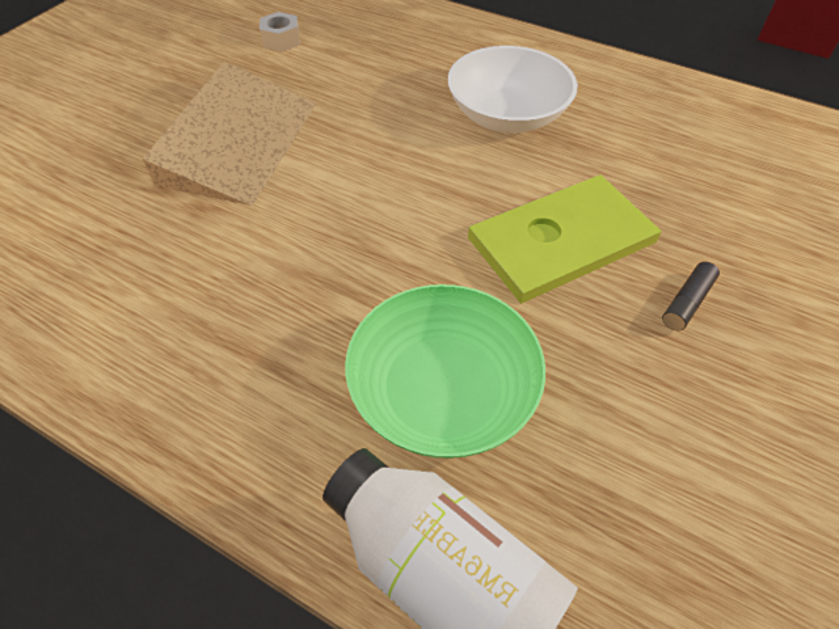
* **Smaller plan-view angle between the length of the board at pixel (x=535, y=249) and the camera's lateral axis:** 28 degrees
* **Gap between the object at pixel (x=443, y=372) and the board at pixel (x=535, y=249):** 27 mm
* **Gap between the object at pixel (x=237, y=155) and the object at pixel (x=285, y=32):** 62 mm
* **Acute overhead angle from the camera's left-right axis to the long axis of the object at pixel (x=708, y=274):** 52 degrees
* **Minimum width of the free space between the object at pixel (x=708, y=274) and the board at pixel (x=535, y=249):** 31 mm
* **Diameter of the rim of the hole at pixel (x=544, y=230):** 22 mm
